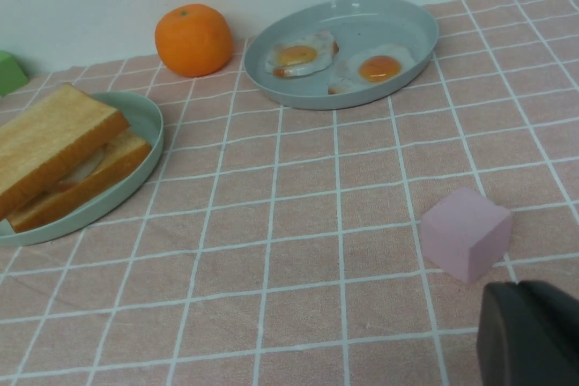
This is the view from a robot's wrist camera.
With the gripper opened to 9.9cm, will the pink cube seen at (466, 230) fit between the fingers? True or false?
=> true
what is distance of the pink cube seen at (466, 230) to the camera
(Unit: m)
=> 0.256
